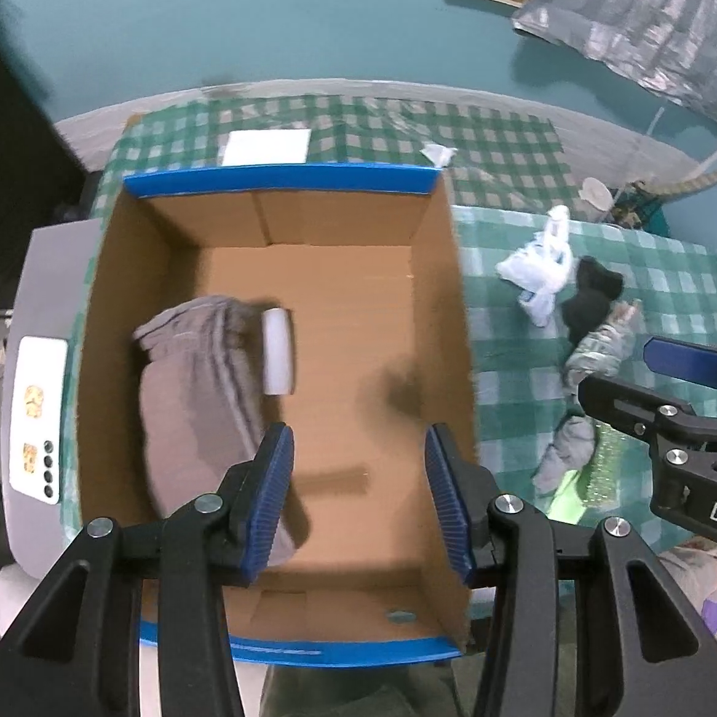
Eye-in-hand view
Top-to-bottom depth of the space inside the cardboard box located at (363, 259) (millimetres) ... 102
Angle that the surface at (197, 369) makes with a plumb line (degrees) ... 59
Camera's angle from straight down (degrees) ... 12
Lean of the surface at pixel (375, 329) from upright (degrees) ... 90
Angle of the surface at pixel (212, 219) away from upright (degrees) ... 1
